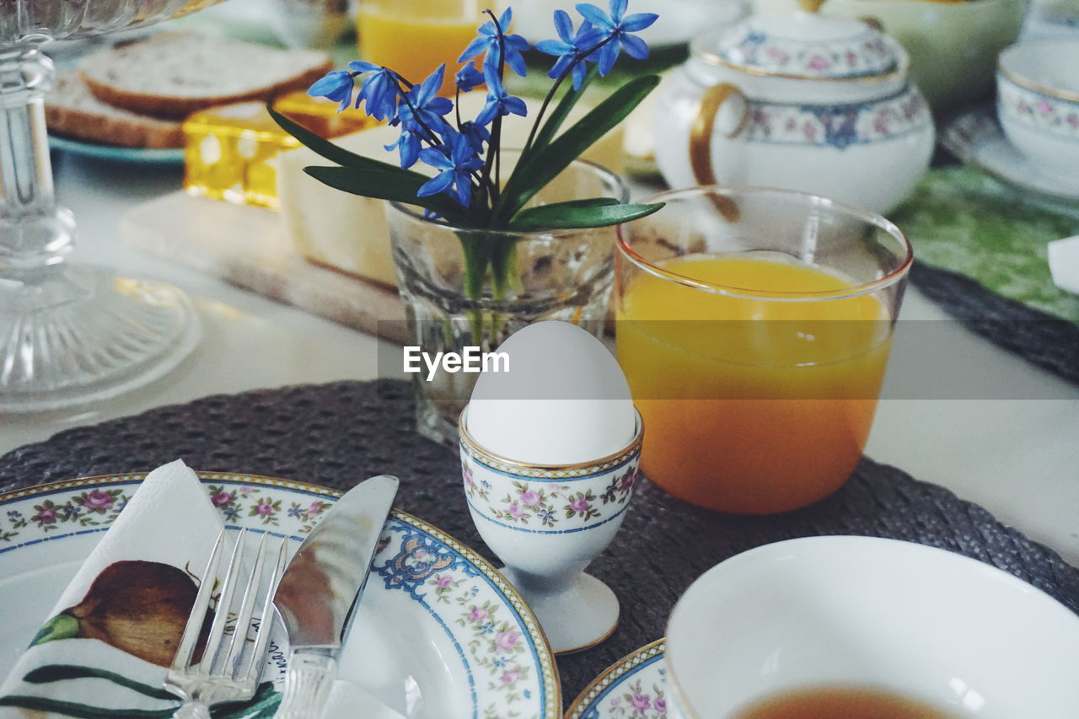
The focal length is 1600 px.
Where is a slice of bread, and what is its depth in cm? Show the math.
Pixel: (197, 73)
Edges: (83, 77), (330, 67)
Span in the image = √((330 - 83)² + (77 - 67)²) = 247 px
Actual span ≈ 11.4 cm
Distance from the camera = focal length · actual span / span in the image = 1600 · 11.4 / 247 = 73.8 cm
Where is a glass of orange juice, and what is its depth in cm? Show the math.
Pixel: (754, 342)
Edges: (738, 511), (770, 190)
Span in the image = √((770 - 738)² + (511 - 190)²) = 323 px
Actual span ≈ 9.5 cm
Distance from the camera = focal length · actual span / span in the image = 1600 · 9.5 / 323 = 47.1 cm
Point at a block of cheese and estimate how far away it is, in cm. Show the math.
Pixel: (365, 218)
Edges: (287, 228), (617, 127)
Span in the image = √((617 - 287)² + (228 - 127)²) = 345 px
Actual span ≈ 12.8 cm
Distance from the camera = focal length · actual span / span in the image = 1600 · 12.8 / 345 = 59.4 cm
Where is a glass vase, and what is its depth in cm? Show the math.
Pixel: (496, 284)
Edges: (412, 375), (624, 187)
Span in the image = √((624 - 412)² + (375 - 187)²) = 283 px
Actual span ≈ 8.8 cm
Distance from the camera = focal length · actual span / span in the image = 1600 · 8.8 / 283 = 49.8 cm
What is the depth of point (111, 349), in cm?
56.0
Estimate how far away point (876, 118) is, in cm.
61.7
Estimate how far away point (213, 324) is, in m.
0.595
